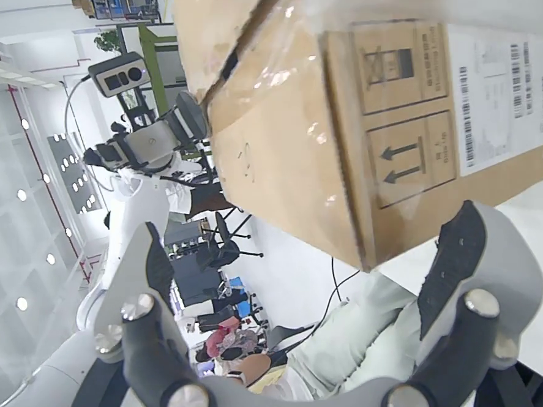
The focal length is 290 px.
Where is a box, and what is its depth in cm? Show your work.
Pixel: (352, 141)
Endpoints: (352, 264), (411, 19)
Size in pixels = sqrt((411 - 352)^2 + (264 - 19)^2) = 252 px
Actual size ≈ 10.2 cm
Distance = focal length * actual size / size in pixels = 290 * 10.2 / 252 = 11.7 cm
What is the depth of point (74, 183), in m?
5.927
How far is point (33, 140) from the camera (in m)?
5.701
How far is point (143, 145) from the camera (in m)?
0.360
